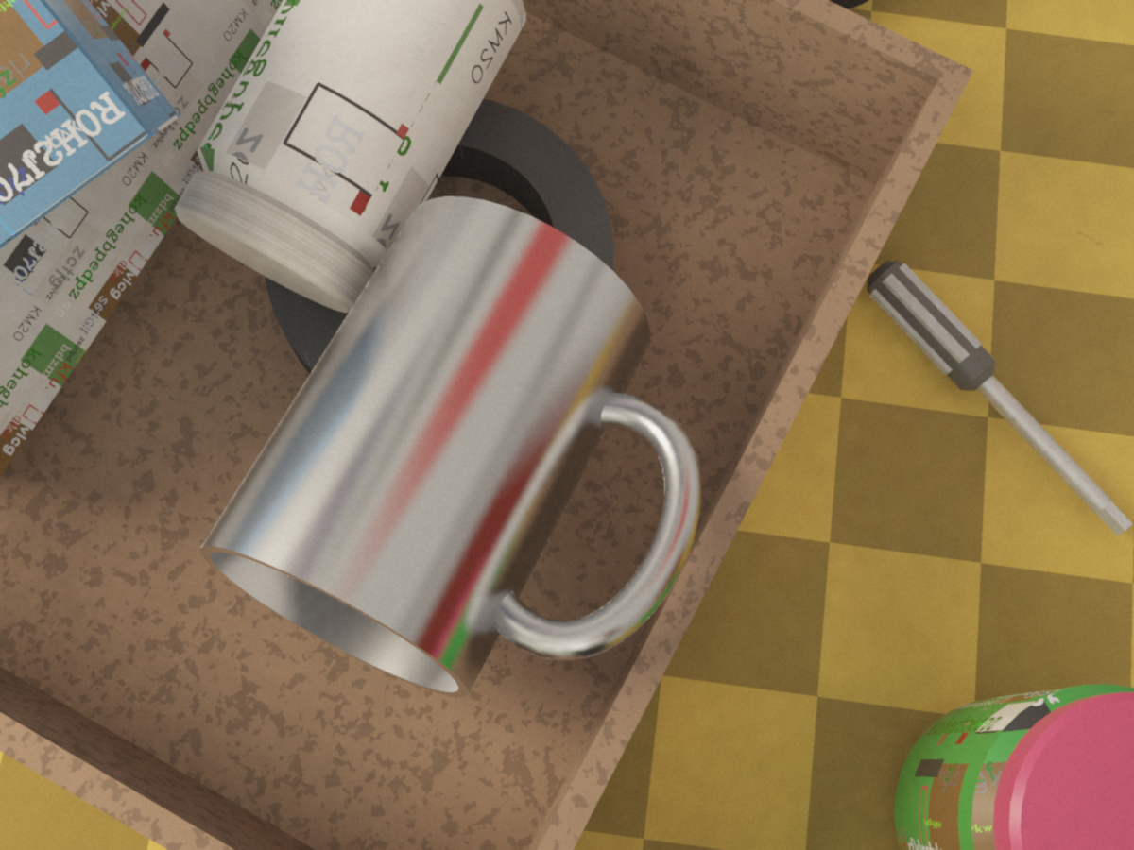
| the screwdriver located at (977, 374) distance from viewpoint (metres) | 0.419 |
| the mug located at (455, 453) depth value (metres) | 0.308 |
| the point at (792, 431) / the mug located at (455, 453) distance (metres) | 0.158 |
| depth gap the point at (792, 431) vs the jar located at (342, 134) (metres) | 0.077 |
